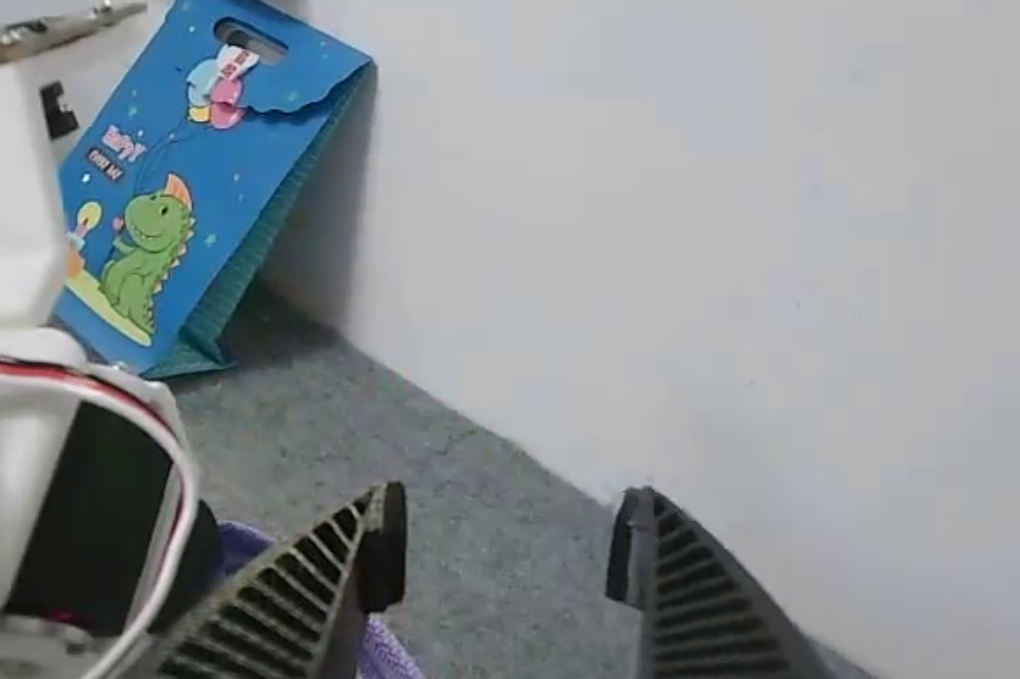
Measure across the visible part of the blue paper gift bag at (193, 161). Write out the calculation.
Real size ≈ 28.9 cm
Endpoints: (102, 355), (267, 8)
Size in pixels = √((267 − 102)² + (355 − 8)²) = 384 px
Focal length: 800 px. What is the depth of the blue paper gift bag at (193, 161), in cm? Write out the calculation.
Depth = focal length × real size / size in pixels = 800 × 28.9 / 384 = 60.2 cm
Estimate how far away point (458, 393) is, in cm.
60.1
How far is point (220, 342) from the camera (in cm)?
62.4
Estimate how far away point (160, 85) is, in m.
0.64
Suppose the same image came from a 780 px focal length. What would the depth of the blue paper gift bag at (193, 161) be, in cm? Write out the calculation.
Depth = focal length × real size / size in pixels = 780 × 28.9 / 384 = 58.7 cm
